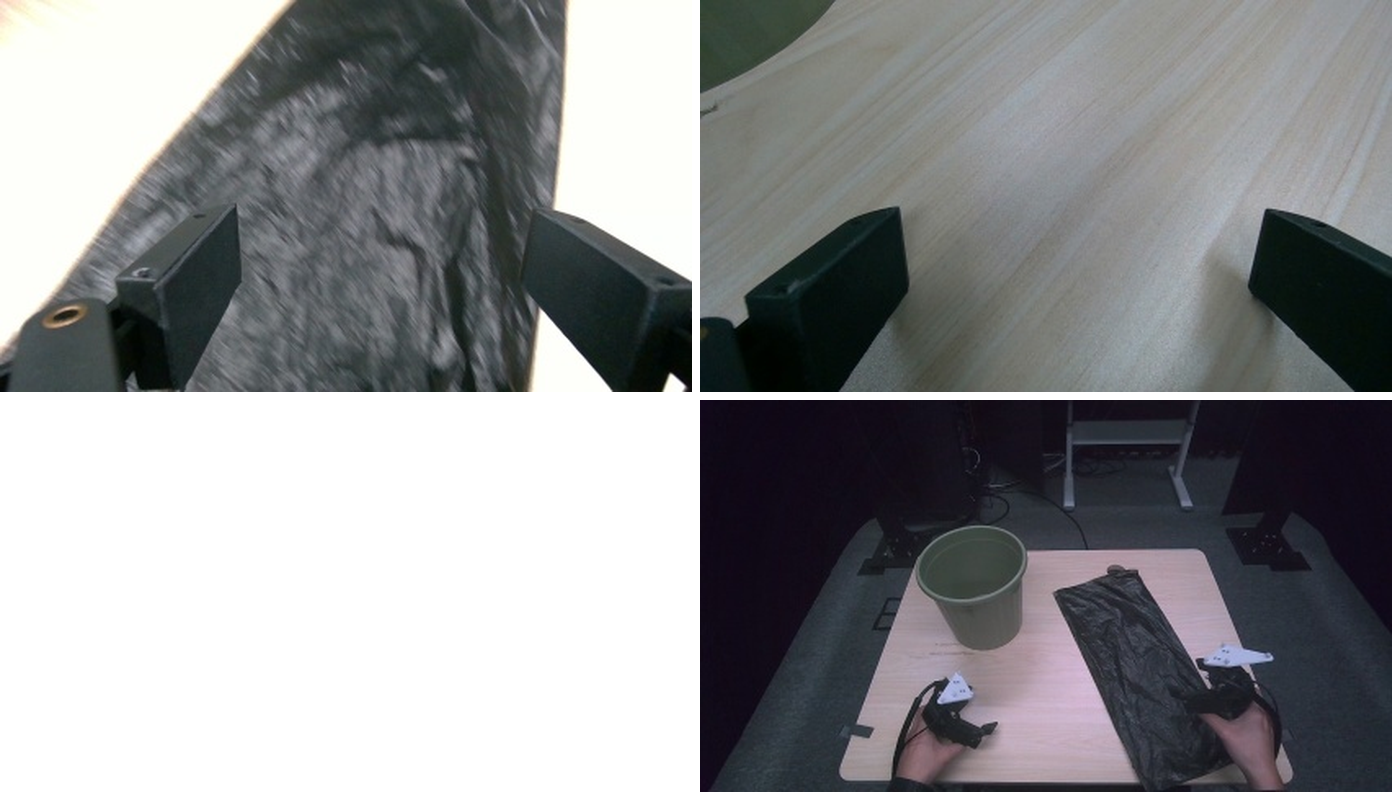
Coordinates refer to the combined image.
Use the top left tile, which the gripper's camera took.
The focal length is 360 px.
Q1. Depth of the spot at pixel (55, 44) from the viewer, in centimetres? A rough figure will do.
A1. Around 26cm.

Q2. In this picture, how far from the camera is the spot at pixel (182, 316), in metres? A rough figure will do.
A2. Around 0.07m.

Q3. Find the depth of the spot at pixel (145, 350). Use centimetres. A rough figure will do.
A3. Around 7cm.

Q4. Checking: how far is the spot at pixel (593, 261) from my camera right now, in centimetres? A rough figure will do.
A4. Around 7cm.

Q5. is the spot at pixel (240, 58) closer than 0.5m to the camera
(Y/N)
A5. Y.

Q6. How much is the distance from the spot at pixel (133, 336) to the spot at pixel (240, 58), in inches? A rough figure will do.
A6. Around 9in.

